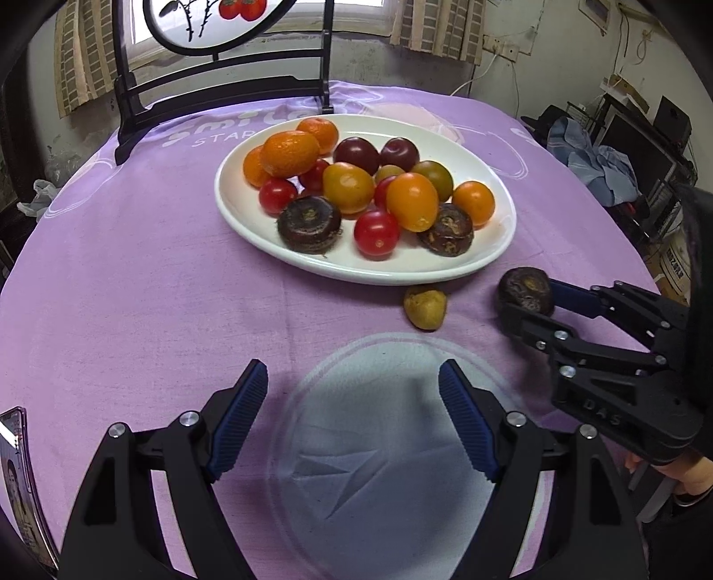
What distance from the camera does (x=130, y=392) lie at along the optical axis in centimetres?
11.9

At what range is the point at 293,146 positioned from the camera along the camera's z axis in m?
0.165

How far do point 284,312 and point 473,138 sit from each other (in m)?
0.380

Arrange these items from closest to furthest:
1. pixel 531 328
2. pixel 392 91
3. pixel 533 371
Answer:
pixel 531 328 → pixel 533 371 → pixel 392 91

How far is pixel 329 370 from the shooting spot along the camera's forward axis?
5.72 inches

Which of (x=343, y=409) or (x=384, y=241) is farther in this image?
(x=384, y=241)

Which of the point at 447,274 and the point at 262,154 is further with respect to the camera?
the point at 262,154

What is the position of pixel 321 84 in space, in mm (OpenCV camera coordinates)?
(-45, -313, 323)

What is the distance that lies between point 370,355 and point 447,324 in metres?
0.055

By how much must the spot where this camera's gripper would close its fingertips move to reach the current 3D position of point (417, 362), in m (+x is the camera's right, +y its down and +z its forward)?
(0.038, 0.005, 0.021)

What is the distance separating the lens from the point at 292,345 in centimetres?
15.1

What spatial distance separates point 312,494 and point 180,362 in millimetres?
104

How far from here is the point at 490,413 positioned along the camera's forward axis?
77 millimetres

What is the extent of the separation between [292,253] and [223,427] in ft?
0.305

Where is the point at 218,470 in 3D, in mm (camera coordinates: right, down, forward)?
(-38, 51, 60)

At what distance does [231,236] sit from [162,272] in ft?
0.200

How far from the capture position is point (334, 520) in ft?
0.323

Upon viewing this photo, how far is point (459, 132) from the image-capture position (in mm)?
345

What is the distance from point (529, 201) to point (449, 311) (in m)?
0.209

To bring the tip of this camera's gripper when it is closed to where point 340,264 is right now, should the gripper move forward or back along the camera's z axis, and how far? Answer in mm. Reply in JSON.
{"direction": "forward", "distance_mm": 44}

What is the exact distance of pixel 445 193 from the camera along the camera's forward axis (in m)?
0.204

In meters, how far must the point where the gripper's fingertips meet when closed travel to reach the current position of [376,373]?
0.023

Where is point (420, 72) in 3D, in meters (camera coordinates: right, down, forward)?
(0.268, -0.865, 0.793)

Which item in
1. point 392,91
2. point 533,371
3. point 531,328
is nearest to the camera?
point 531,328

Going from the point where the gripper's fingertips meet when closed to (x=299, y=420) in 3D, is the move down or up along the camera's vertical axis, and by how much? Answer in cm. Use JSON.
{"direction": "down", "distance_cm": 3.0}

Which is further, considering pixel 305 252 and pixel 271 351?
pixel 305 252

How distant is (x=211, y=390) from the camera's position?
0.131 meters
